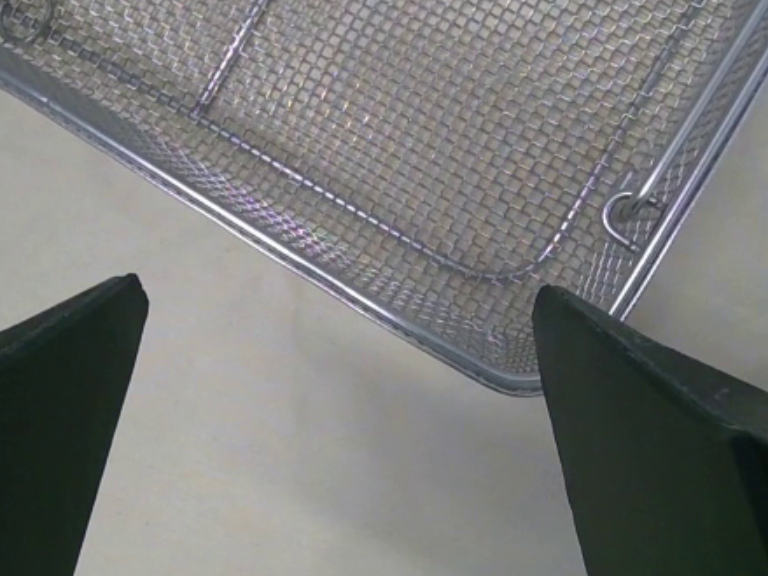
Euclidean distance to the tray at x=453, y=67 from fingertips (inches): 6.0
